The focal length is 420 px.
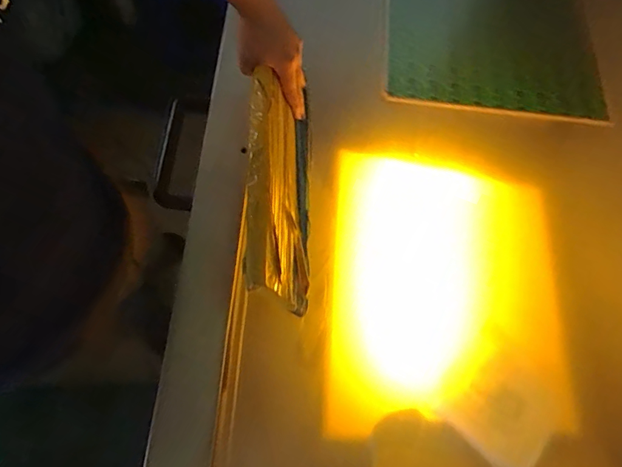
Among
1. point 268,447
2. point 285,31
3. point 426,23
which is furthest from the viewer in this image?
point 426,23

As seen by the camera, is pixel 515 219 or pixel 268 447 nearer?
pixel 268 447

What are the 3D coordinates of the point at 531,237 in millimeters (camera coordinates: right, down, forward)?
(479, 9, 910)

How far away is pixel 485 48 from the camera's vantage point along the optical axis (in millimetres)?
791

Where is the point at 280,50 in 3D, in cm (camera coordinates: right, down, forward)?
(-4.2, -25.0, 57.4)

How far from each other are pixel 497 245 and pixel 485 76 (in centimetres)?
36.5

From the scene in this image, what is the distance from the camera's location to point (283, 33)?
56.7 centimetres

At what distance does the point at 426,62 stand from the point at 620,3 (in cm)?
47.2

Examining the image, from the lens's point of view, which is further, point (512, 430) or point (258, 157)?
point (512, 430)

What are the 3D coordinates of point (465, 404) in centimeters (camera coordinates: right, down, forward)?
(27.1, 29.9, 73.5)

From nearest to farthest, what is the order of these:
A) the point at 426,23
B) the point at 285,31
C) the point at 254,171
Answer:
the point at 254,171 → the point at 285,31 → the point at 426,23

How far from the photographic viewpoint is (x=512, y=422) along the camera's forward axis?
71.9 cm

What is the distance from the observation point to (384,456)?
75.6 centimetres

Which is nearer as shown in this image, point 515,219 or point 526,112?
point 526,112

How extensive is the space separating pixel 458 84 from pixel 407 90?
9.6cm

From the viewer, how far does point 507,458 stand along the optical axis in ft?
2.242

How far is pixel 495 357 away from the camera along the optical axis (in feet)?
2.597

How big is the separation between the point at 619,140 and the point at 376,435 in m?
0.731

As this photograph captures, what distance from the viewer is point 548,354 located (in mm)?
808

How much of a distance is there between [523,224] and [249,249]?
0.696 m

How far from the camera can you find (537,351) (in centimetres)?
81.0

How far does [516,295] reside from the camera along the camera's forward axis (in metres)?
0.870

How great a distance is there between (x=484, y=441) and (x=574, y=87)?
2.085ft
